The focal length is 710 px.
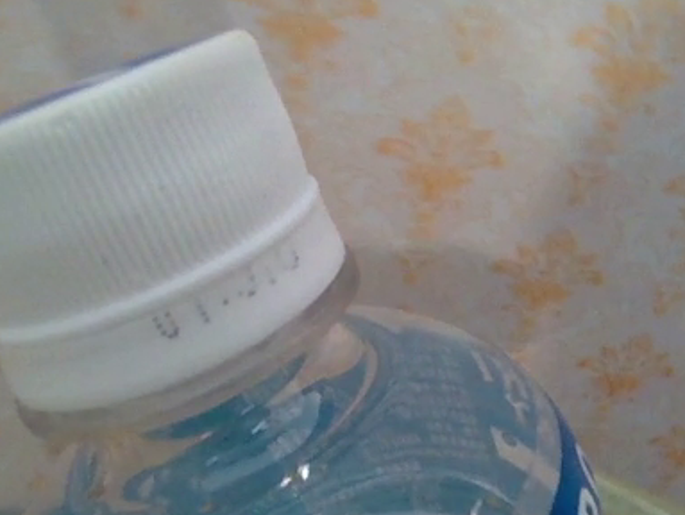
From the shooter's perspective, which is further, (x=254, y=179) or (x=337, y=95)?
(x=337, y=95)

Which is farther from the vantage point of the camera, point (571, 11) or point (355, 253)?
point (355, 253)

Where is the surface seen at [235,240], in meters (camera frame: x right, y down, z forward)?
(-0.011, -0.002, 0.072)

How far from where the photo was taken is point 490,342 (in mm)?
411

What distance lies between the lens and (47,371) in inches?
2.75

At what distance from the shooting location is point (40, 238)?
6.6cm

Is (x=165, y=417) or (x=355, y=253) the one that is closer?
(x=165, y=417)

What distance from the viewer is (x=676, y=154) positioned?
0.336m

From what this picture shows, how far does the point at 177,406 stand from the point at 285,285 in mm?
17

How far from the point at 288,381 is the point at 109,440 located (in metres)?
0.021

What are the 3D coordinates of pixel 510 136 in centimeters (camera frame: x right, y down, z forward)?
(7.8, -5.5, 33.3)

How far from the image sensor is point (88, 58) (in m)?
0.315

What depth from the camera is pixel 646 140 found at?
332mm

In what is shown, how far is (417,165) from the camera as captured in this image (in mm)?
343

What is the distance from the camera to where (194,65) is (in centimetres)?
7.1

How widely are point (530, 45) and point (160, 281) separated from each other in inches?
10.77

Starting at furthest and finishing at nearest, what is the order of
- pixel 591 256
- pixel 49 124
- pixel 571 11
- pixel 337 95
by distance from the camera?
pixel 591 256 > pixel 337 95 > pixel 571 11 > pixel 49 124

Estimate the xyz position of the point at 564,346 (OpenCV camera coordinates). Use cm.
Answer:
(13.0, 5.2, 41.1)

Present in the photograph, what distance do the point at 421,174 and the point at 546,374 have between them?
16.1cm

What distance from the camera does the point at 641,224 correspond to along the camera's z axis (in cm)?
36.0

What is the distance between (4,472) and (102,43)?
345mm

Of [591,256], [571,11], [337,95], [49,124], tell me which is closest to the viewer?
[49,124]
